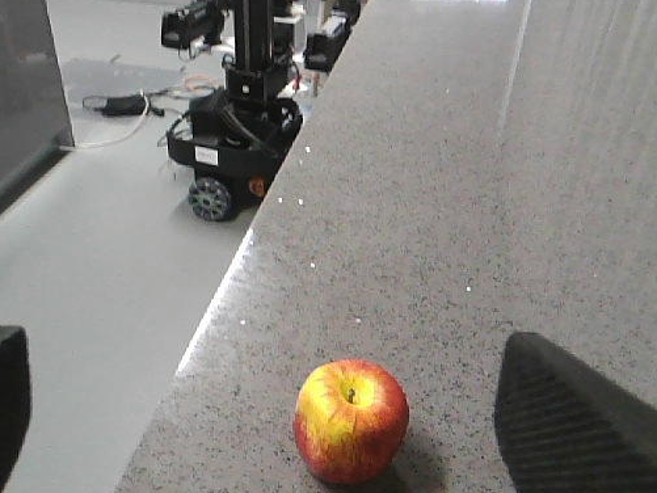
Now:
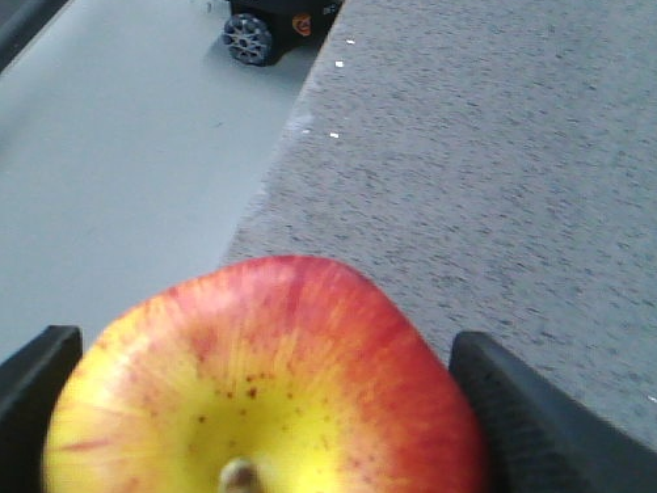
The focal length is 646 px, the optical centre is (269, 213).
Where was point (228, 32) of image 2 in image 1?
[193, 193]
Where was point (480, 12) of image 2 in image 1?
[395, 133]
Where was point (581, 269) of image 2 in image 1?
[473, 270]
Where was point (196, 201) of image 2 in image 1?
[164, 337]
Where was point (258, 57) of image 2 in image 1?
[219, 213]
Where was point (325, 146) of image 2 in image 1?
[293, 208]
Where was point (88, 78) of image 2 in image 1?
[64, 235]
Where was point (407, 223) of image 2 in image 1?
[354, 250]
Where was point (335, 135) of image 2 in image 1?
[299, 202]
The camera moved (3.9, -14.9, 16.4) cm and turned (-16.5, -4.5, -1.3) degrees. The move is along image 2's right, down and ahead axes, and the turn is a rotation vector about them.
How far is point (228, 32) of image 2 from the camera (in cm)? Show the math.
Match in image 1: (193, 193)
Lens distortion: small
Without the rotation = (193, 193) rotated by (16.5, 4.5, 1.3) degrees = (244, -1)
Shift in y = -1 − 32 = -33 px
Pixels from centre = -1 − 213 = -214 px
Depth = (focal length × move down − pixels from centre × move ahead) / shift = (646 × (-14.9) − (-214) × 16.4) / (-33) = (-9625.4 − (-3509.6)) / (-33) = -6115.8 / (-33) = 185.3 cm
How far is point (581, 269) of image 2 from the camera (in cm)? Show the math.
Match in image 1: (473, 270)
Lens distortion: small
Without the rotation = (473, 270) rotated by (16.5, 4.5, 1.3) degrees = (535, 86)
Shift in y = 86 − 269 = -183 px
Pixels from centre = 86 − 213 = -127 px
Depth = (focal length × move down − pixels from centre × move ahead) / shift = (646 × (-14.9) − (-127) × 16.4) / (-183) = (-9625.4 − (-2082.8)) / (-183) = -7542.6 / (-183) = 41.2 cm
